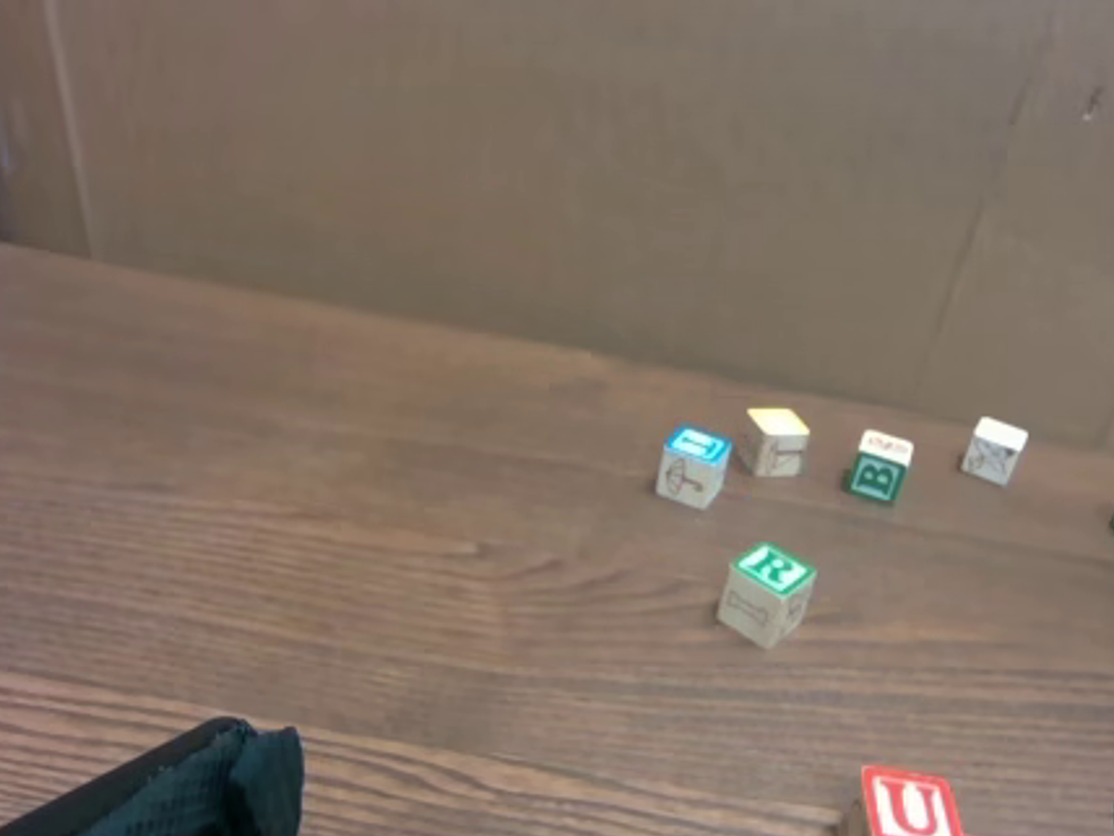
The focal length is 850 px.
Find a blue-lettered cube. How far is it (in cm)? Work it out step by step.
Position in the image: (693, 451)
Edges: (684, 504), (702, 430)
Size in the image = √((702 - 684)² + (504 - 430)²) = 76 px
Physical size ≈ 4.1 cm
Distance from the camera = focal length · physical size / size in the image = 850 · 4.1 / 76 = 45.9 cm
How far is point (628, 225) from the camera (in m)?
0.58
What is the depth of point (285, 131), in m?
0.58
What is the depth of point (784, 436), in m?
0.48
